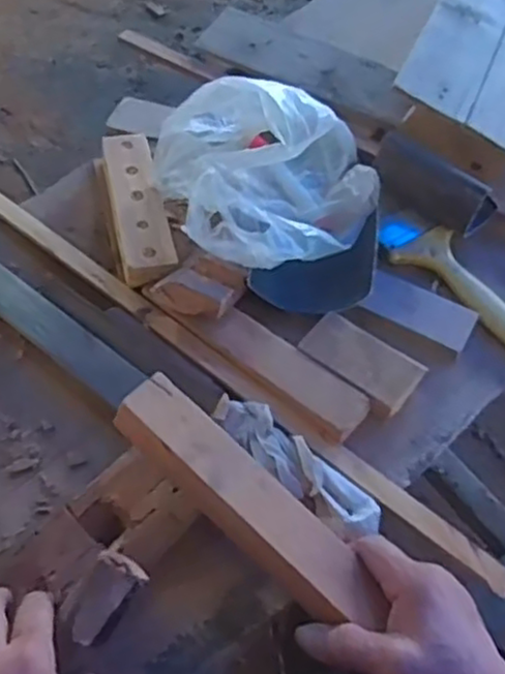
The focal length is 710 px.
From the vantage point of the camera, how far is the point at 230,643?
464mm

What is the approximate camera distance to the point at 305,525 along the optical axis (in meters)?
0.456

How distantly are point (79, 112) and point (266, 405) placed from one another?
4.906 ft

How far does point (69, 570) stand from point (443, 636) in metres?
0.227

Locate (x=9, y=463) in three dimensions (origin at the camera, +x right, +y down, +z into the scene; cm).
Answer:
(-17.9, 9.3, 52.2)

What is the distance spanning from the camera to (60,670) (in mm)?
389

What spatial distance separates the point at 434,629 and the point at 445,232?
337 millimetres

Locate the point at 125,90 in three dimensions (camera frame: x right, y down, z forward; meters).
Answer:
(-0.337, -0.656, 1.839)

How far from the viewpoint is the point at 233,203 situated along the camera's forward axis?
22.63 inches

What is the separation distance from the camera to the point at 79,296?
584 millimetres

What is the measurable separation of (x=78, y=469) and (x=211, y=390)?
0.114 metres

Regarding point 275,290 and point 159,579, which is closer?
point 159,579

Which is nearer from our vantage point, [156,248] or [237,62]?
[156,248]

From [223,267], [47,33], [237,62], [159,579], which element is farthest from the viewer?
[47,33]

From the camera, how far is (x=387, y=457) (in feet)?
1.734

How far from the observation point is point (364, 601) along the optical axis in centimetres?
44.0

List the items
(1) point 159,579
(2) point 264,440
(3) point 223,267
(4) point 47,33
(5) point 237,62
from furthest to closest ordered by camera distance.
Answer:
(4) point 47,33 > (5) point 237,62 > (3) point 223,267 > (2) point 264,440 > (1) point 159,579

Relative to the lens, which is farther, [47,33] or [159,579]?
[47,33]

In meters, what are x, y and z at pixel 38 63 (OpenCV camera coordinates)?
(-0.606, -0.777, 1.938)

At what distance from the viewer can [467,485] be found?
108.8cm

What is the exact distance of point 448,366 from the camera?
22.43 inches

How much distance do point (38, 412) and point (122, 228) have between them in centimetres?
16.9

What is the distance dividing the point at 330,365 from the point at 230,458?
12.4 cm
